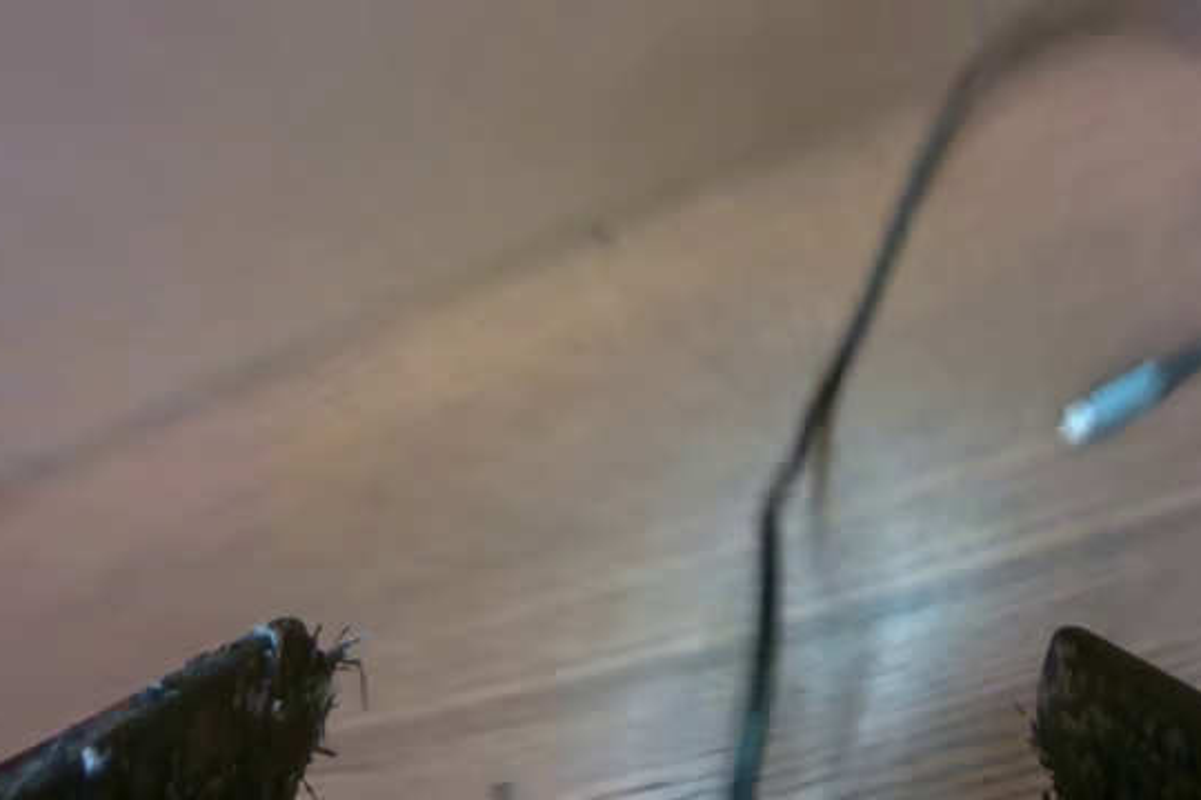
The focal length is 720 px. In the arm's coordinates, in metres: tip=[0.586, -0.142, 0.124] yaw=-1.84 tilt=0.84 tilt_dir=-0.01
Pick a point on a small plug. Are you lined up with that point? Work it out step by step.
Small plug: at (1122, 401)
Going straight down, the gripper lands at: (814, 671)
Gap right in the picture ~ 0.095 m
Gap up in the picture ~ 0.074 m
Picture right, in the arm's axes = (cos(yaw), sin(yaw)) = (cos(-1.84), sin(-1.84)) = (-0.266, -0.964)
Picture up, in the arm's axes = (-sin(yaw), cos(yaw)) = (0.964, -0.266)
Move = gap right * picture right + gap up * picture up = 0.095 * (-0.266, -0.964) + 0.074 * (0.964, -0.266) = (0.046, -0.111) m
Target = tip + move = (0.586, -0.142) + (0.046, -0.111) = (0.632, -0.253) m
Length of the move = sqrt(0.046**2 + (-0.111)**2) = 0.120 m
Lined up (within 0.02 m)? 0.120 >= 0.02, so no
